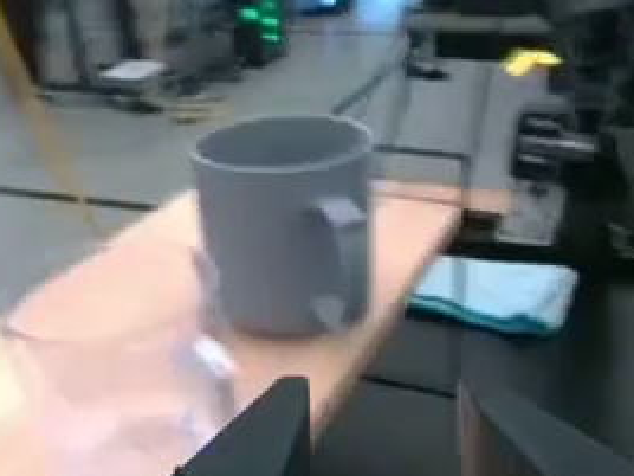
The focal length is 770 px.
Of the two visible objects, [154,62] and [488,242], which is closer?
[488,242]

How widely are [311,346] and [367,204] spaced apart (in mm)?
80

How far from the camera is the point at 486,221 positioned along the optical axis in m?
0.840

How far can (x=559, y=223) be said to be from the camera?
77.9cm

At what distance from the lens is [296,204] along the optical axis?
0.333 metres

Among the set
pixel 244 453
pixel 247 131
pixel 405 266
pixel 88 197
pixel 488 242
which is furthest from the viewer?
pixel 88 197

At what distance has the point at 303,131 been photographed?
1.302 ft

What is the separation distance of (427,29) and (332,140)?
0.922 meters

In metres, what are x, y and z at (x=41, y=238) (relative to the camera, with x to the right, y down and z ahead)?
(-1.046, 0.003, 2.909)

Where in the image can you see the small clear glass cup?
[117, 410]

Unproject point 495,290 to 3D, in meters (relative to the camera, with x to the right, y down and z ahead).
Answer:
(0.162, 0.048, 0.695)

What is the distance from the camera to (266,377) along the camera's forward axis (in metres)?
0.352

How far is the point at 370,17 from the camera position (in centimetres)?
572.1

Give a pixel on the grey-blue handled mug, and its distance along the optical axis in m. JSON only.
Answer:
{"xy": [285, 223], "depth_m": 0.338}

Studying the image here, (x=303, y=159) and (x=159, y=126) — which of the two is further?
(x=159, y=126)

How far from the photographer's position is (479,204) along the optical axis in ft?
2.885

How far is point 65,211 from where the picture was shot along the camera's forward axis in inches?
124.17

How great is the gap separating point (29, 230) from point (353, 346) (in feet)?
9.348

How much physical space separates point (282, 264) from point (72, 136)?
13.142ft
